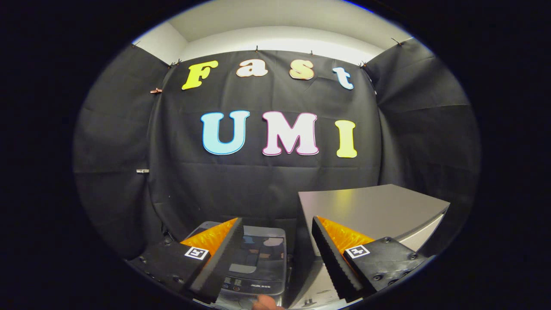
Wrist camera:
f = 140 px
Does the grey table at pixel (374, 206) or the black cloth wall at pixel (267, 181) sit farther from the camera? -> The black cloth wall is the farther one.
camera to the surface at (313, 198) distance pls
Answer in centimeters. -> Its depth is about 37.1 cm.
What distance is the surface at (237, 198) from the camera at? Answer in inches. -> The depth is 31.7 in.
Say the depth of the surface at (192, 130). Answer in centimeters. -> I'd estimate 76.0 cm.
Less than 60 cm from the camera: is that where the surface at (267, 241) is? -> Yes.
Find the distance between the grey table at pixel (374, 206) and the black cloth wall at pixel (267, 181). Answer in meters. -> I'd say 0.641 m.
